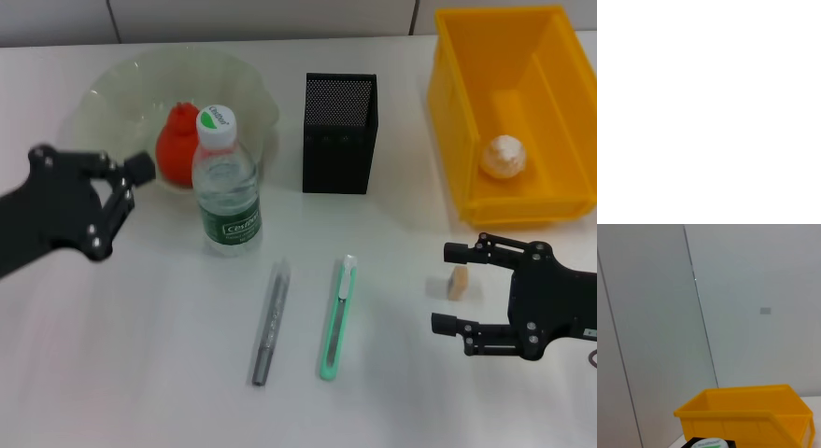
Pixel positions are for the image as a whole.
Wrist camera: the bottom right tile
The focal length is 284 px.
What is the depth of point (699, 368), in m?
0.859
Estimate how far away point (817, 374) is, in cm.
79.5
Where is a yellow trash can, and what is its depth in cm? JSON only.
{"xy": [744, 415], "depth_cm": 46.2}
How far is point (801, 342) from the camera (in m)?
0.802
